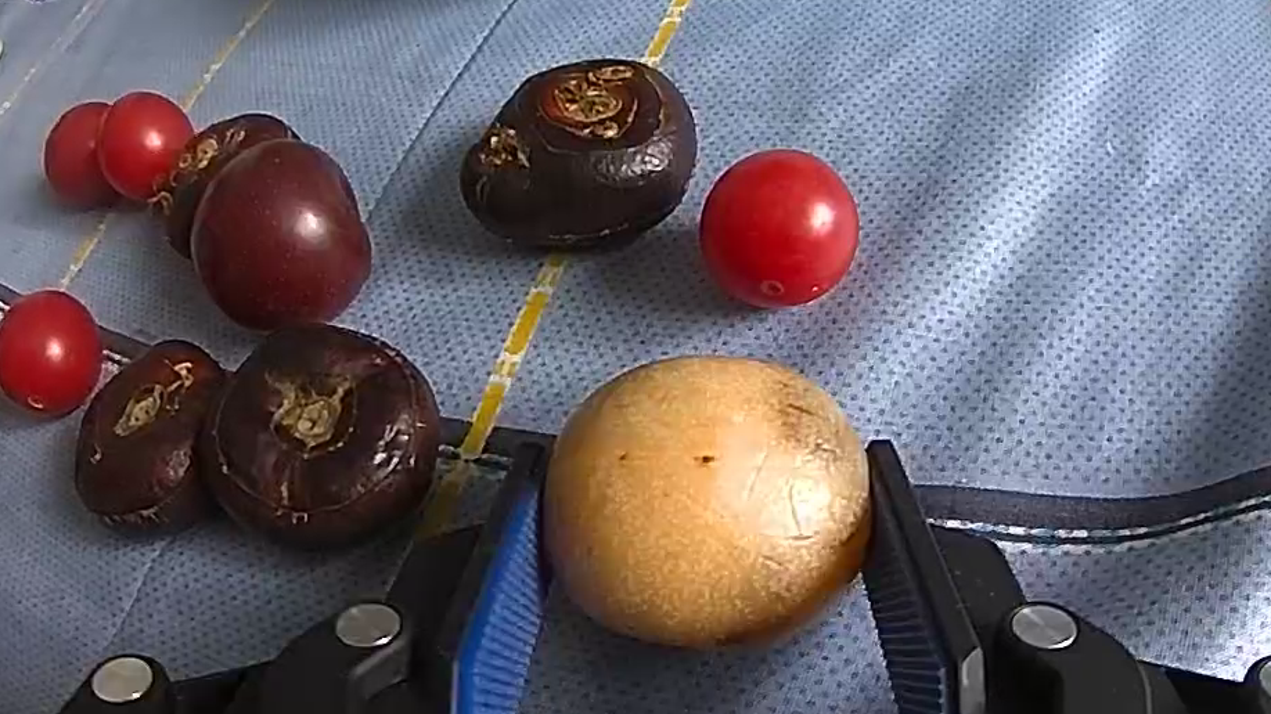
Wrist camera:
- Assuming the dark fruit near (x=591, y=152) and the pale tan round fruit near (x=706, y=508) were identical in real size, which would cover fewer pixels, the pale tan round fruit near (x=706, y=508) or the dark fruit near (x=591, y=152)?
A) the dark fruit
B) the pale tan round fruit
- A) the dark fruit
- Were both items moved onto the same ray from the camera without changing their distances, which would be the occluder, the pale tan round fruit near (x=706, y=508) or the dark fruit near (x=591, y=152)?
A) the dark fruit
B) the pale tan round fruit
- B) the pale tan round fruit
